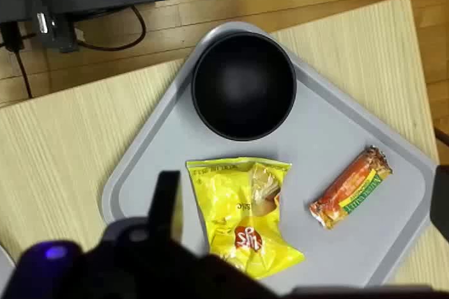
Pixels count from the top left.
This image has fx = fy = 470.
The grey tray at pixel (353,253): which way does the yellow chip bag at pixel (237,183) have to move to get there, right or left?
right
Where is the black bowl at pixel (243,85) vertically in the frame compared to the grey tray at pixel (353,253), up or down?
up
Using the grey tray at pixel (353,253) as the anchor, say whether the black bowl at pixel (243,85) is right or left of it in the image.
left
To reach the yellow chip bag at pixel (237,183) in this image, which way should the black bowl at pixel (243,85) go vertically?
down
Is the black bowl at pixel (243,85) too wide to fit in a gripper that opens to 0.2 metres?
no
